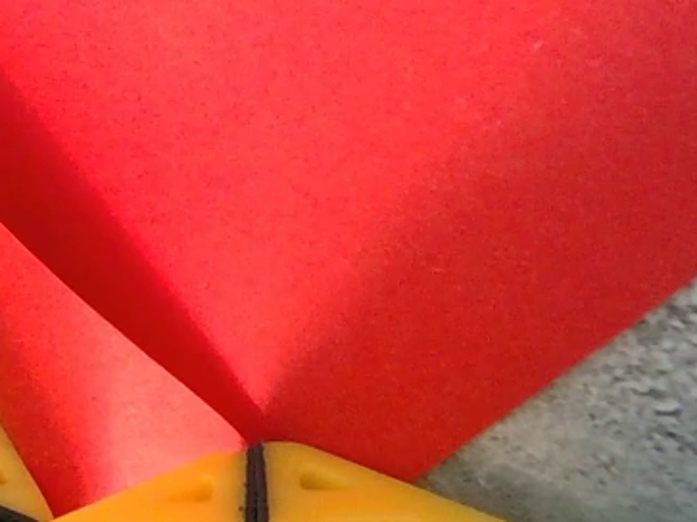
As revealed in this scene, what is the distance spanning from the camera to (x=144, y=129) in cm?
8.6

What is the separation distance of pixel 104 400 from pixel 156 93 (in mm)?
44

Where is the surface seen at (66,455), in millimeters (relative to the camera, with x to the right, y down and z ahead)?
(-41, 28, 107)

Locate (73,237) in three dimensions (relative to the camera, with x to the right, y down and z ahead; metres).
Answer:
(-0.037, -0.003, 0.097)

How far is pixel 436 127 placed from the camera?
0.066m

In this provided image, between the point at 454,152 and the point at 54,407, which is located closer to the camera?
the point at 454,152

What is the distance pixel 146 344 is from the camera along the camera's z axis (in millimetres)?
96

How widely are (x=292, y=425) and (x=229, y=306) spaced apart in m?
0.016

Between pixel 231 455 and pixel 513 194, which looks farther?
pixel 231 455

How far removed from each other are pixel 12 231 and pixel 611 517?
80mm

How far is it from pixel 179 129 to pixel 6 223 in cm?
3.5

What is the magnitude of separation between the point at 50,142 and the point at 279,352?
4.2 centimetres

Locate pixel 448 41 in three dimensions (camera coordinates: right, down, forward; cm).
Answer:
(0.8, -1.8, 6.2)

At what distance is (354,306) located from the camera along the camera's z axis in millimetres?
79

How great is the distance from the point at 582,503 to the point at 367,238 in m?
0.031

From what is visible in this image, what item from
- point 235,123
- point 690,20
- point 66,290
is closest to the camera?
point 690,20

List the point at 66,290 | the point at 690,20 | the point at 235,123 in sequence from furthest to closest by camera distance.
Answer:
the point at 66,290 → the point at 235,123 → the point at 690,20

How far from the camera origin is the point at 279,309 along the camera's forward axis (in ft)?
0.278

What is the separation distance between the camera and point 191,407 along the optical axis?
96mm

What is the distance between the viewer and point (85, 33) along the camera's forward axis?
8.5 cm

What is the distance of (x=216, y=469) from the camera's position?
84 millimetres

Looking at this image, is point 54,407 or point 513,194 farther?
point 54,407

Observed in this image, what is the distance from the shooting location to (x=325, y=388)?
8.5 centimetres
